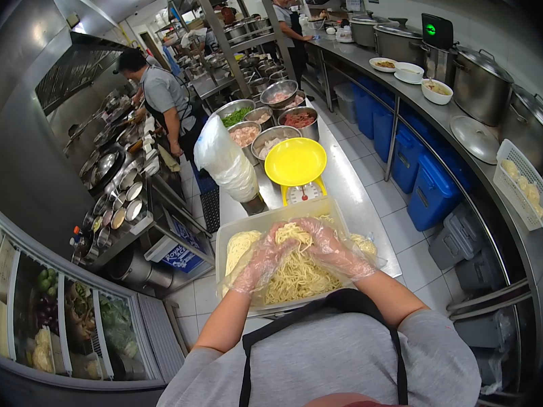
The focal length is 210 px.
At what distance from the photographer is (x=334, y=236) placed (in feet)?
1.313

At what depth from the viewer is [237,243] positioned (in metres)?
0.530

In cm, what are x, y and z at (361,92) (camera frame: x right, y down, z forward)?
(73.4, -90.1, 140.6)

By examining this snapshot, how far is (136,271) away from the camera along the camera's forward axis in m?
1.119

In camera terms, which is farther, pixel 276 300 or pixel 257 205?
pixel 257 205

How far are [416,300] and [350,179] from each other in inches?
21.14

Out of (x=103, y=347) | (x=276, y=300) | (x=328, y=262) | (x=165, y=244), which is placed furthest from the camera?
(x=165, y=244)

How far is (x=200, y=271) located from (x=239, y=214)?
105.0 cm

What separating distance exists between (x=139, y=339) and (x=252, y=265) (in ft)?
3.676

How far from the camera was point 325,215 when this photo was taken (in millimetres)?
594

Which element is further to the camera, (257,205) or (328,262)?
(257,205)

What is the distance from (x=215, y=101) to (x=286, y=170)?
1.846 meters

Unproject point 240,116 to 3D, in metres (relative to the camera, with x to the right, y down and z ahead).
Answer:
(-0.163, -0.460, 1.030)

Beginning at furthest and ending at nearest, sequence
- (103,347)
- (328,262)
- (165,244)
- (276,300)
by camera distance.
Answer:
(165,244)
(103,347)
(276,300)
(328,262)

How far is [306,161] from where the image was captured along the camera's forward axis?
52.0cm

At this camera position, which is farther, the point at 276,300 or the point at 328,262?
the point at 276,300

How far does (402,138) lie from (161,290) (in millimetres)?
2158

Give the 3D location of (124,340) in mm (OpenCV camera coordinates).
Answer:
(-826, 775, 767)

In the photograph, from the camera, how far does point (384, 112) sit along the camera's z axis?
1211 mm

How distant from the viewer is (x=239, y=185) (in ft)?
1.739

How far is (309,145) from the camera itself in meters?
0.520

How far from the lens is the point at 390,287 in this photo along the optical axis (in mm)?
307

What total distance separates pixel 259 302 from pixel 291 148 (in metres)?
0.381
